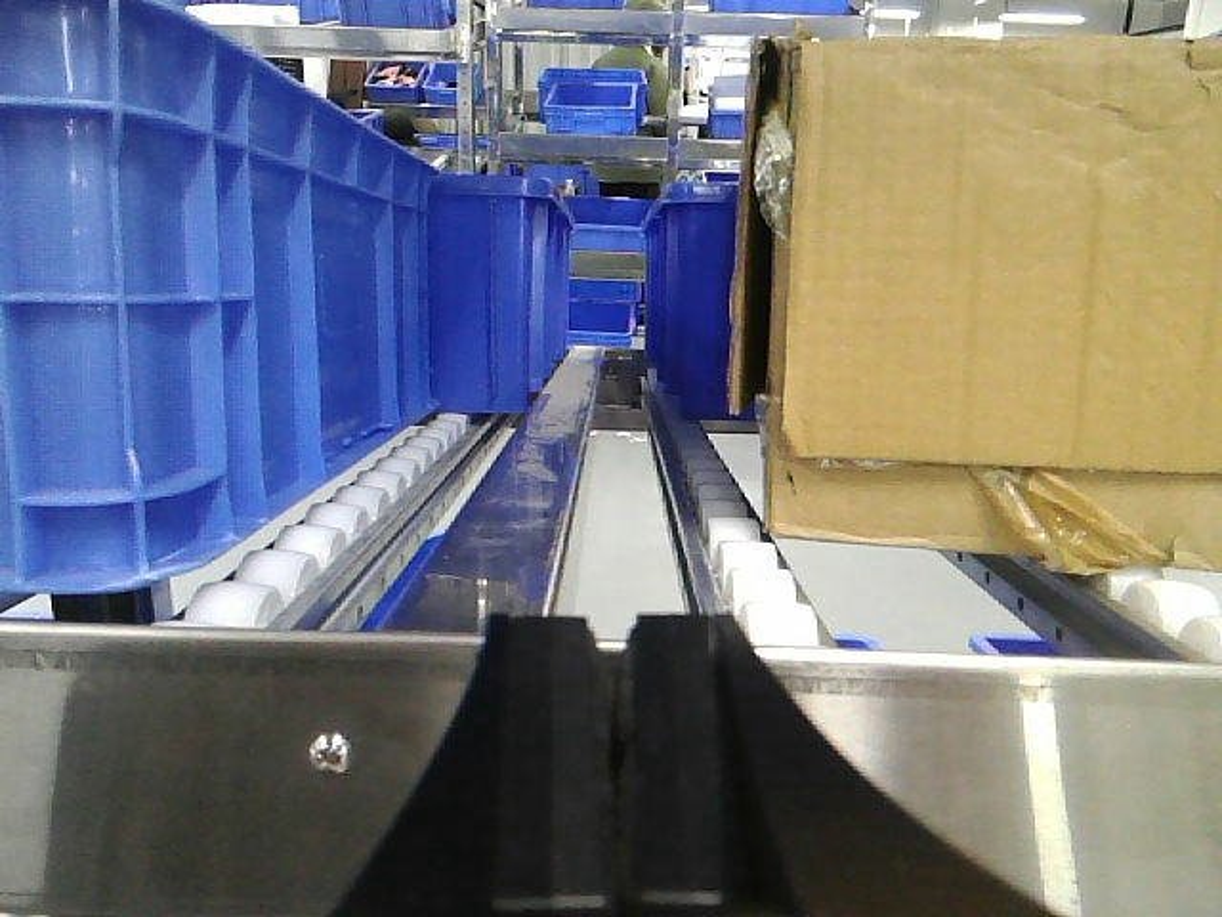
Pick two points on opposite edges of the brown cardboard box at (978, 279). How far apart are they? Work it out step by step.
Actual size ~ 18.7 cm
Endpoints: (974, 551), (983, 41)
Apparent size = sqrt((983 - 974)**2 + (551 - 41)**2) = 510 px
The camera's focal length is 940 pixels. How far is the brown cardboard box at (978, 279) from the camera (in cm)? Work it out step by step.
Distance from the camera = focal length * actual size / apparent size = 940 * 18.7 / 510 = 34.5 cm
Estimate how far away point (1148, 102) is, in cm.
32.9
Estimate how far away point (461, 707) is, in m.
0.093
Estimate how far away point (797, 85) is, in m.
0.344
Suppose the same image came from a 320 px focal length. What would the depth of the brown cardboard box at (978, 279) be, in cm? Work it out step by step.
Distance from the camera = focal length * actual size / apparent size = 320 * 18.7 / 510 = 11.7 cm
